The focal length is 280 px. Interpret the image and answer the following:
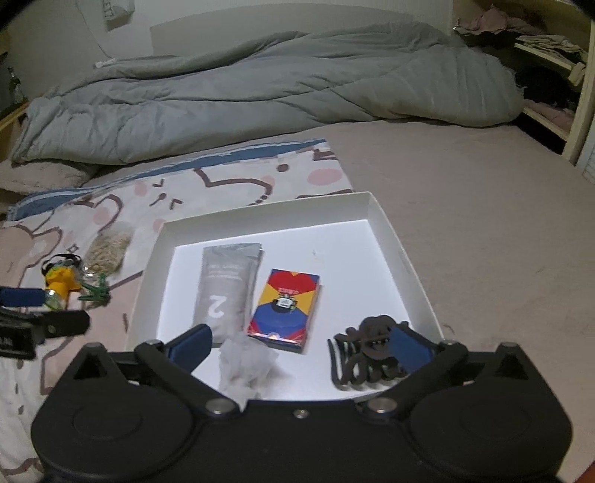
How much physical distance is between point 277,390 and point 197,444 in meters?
0.231

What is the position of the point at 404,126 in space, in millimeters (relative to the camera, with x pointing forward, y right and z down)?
(709, 295, -386)

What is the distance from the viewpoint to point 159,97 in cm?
64.9

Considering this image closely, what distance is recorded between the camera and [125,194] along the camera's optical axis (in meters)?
0.483

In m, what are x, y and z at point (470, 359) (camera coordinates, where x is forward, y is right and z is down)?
(0.076, 0.056, 0.034)

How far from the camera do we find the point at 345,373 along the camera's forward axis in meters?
0.237

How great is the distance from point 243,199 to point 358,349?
0.345 m

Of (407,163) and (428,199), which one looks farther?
(407,163)

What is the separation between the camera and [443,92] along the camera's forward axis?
26.59 inches

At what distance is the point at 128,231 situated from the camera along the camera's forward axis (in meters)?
0.421

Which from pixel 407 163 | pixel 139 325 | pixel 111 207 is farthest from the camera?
pixel 407 163

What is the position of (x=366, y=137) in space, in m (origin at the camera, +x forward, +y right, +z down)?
(0.655, 0.163, -0.312)

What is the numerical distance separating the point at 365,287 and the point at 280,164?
13.10 inches

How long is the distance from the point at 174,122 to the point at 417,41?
37.61 inches

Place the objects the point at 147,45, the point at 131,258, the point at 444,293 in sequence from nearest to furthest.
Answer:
the point at 444,293
the point at 131,258
the point at 147,45

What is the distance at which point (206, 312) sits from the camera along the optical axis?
0.972 ft

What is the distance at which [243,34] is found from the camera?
83.8 centimetres

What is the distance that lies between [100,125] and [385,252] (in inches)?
32.02

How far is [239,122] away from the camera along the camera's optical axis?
0.643 meters

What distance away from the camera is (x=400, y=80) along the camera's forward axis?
2.188ft

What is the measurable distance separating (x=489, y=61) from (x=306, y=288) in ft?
3.589

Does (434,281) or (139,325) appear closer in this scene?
(139,325)

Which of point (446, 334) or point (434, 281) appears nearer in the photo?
point (446, 334)
